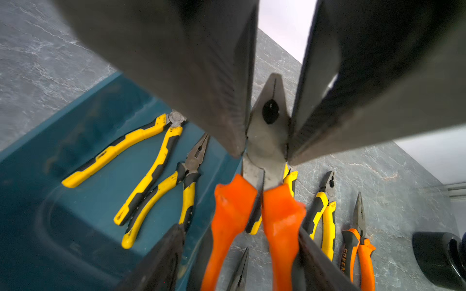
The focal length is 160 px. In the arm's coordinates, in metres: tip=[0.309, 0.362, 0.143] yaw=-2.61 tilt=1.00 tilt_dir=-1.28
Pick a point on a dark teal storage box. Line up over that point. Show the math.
Dark teal storage box: at (62, 251)
Spot straight below the gripper: (235, 234)
Error right in the image ≈ -0.126 m
Error up in the image ≈ -0.014 m
Image right, in the arm's axes = (cos(yaw), sin(yaw)) = (cos(-2.61), sin(-2.61)) = (-0.862, -0.507)
Image up, in the arm's axes = (-sin(yaw), cos(yaw)) = (0.507, -0.862)
Move = error right · image right + error up · image up = -0.126 · (-0.862, -0.507) + (-0.014) · (0.507, -0.862) = (0.102, 0.076) m
Goal = tip + move = (0.309, 0.362) + (0.102, 0.076) = (0.411, 0.438) m
Length of the move = √(0.102² + 0.076²) = 0.127 m
Lined up before moving (within 0.02 m)? 0.127 ≥ 0.02, so no
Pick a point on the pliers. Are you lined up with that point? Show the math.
Pliers: at (187, 174)
Spot straight below the gripper: (235, 234)
Error right in the image ≈ -0.025 m
Error up in the image ≈ 0.066 m
Image right, in the arm's axes = (cos(yaw), sin(yaw)) = (cos(-2.61), sin(-2.61)) = (-0.862, -0.507)
Image up, in the arm's axes = (-sin(yaw), cos(yaw)) = (0.507, -0.862)
Move = error right · image right + error up · image up = -0.025 · (-0.862, -0.507) + 0.066 · (0.507, -0.862) = (0.055, -0.044) m
Goal = tip + move = (0.309, 0.362) + (0.055, -0.044) = (0.364, 0.318) m
Length of the move = √(0.055² + (-0.044)²) = 0.070 m
Lined up (within 0.02 m)? 0.070 ≥ 0.02, so no
